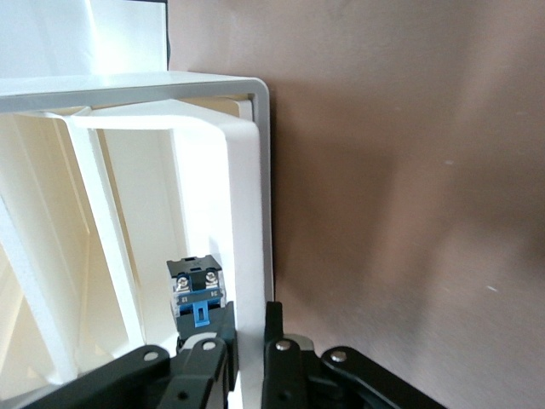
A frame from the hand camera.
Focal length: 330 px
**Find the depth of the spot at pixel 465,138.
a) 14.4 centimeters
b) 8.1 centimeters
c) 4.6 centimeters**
a) 14.4 centimeters

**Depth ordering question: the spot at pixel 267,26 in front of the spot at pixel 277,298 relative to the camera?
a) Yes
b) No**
a) Yes

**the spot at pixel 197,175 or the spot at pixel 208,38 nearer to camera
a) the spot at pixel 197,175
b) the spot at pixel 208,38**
a) the spot at pixel 197,175

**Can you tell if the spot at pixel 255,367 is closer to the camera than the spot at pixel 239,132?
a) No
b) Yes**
a) No

